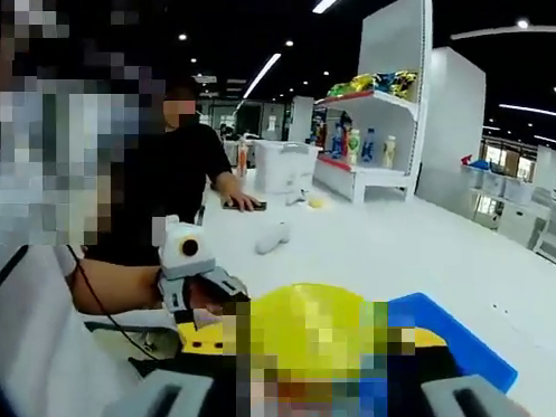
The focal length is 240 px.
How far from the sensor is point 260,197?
1.07m

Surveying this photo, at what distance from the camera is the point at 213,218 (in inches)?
31.85

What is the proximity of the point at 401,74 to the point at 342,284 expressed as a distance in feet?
3.58

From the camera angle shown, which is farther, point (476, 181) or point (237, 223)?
point (476, 181)

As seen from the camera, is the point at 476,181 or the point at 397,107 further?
the point at 476,181

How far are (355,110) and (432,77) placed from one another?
72.04 inches

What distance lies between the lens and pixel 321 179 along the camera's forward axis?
139.0cm

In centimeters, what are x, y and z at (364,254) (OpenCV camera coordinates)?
(22.9, 12.5, 59.8)

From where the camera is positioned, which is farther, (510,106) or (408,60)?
(510,106)

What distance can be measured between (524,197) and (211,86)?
20.012ft

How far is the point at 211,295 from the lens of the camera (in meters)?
0.32

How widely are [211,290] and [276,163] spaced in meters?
0.83

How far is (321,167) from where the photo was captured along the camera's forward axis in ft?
4.49

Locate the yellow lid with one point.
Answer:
[309, 328]

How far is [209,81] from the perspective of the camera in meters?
4.99

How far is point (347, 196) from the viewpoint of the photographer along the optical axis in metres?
1.10

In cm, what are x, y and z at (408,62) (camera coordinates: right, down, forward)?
(67.9, -82.8, 97.2)

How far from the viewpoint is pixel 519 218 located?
1.28 meters
